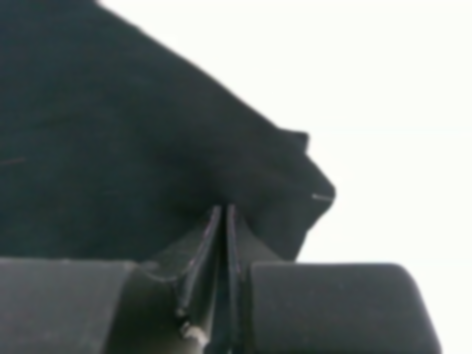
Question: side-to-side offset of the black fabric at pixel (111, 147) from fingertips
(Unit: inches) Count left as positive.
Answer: 2.4

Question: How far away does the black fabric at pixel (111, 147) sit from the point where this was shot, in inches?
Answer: 6.1

